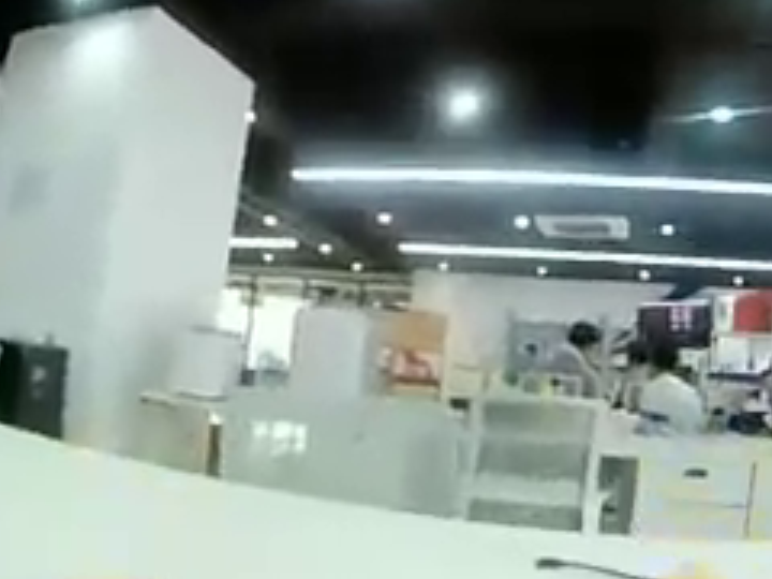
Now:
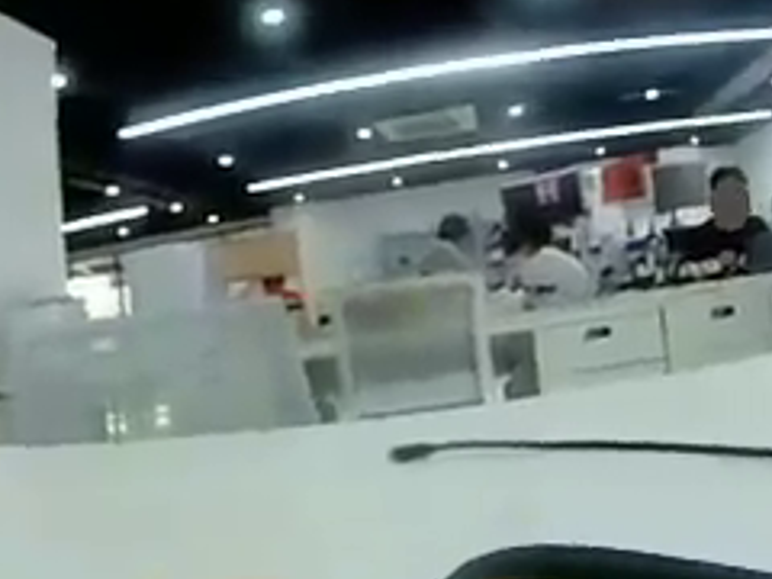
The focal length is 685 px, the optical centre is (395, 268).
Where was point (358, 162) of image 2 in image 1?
[508, 245]
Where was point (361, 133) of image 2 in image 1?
[518, 221]
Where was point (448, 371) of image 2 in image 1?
[560, 477]
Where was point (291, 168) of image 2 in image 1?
[443, 238]
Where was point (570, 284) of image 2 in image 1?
[682, 417]
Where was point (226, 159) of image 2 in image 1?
[385, 217]
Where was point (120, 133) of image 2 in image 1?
[293, 173]
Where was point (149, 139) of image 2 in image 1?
[319, 185]
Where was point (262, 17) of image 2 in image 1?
[451, 103]
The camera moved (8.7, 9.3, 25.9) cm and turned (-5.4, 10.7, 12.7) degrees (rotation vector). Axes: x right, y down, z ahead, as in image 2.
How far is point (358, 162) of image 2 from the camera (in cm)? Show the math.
Same point in image 1: (508, 245)
Lens distortion: small
Without the rotation = (508, 245) rotated by (5.4, -10.7, -12.7) degrees = (366, 171)
Parallax in y = 171 − 162 = 9 px, too small to triangulate
Depth by eye ≈ 497.9 cm
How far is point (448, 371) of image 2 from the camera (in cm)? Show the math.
Same point in image 1: (560, 477)
Lens distortion: too large to triangulate
Depth by eye ≈ 199.7 cm
